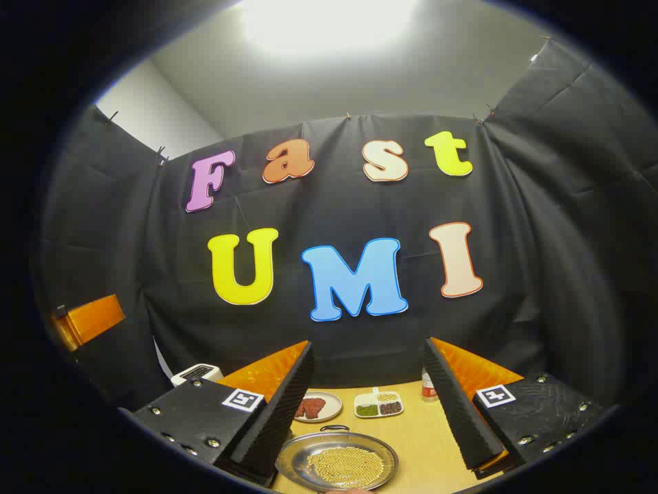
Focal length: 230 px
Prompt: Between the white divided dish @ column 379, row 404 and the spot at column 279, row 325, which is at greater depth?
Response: spot at column 279, row 325

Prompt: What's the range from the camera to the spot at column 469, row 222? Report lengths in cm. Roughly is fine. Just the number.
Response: 76

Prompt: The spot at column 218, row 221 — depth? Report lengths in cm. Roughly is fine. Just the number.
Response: 85

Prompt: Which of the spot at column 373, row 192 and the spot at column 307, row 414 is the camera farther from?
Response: spot at column 373, row 192

